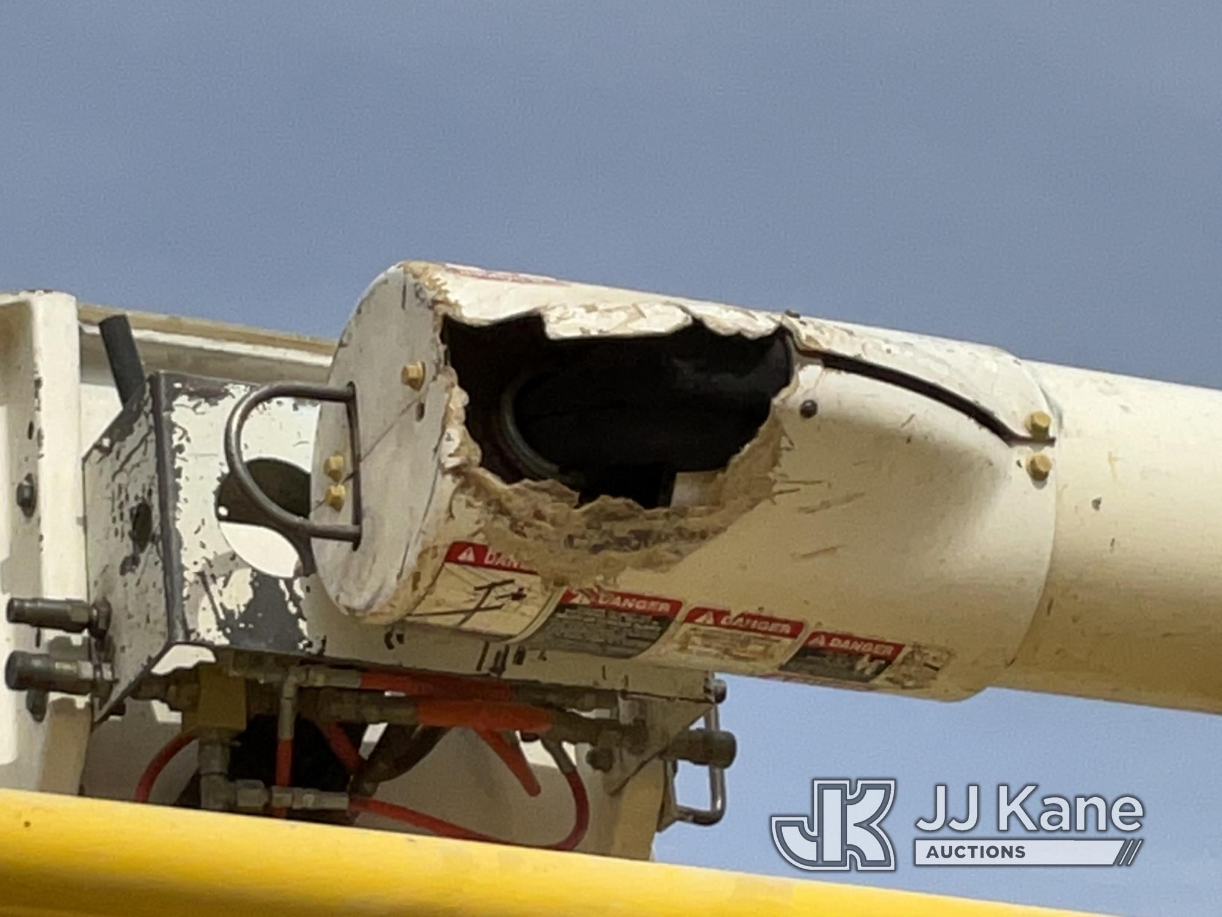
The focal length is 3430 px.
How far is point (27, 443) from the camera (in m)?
3.259
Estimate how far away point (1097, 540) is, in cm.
283.6
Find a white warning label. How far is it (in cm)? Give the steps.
Location: (605, 622)
Opposite edges: (530, 634), (677, 615)
Size in pixels = sqrt((677 - 530)**2 + (634 - 615)**2) = 148 px
True size ~ 12.2 cm
Depth = focal length * true size / size in pixels = 3430 * 12.2 / 148 = 282.7 cm
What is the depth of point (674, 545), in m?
2.743
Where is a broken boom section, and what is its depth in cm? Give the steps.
Location: (678, 482)
Opposite edges: (318, 427), (1045, 537)
Size in pixels = sqrt((1045 - 318)**2 + (537 - 427)**2) = 735 px
True size ~ 59.2 cm
Depth = focal length * true size / size in pixels = 3430 * 59.2 / 735 = 276.3 cm
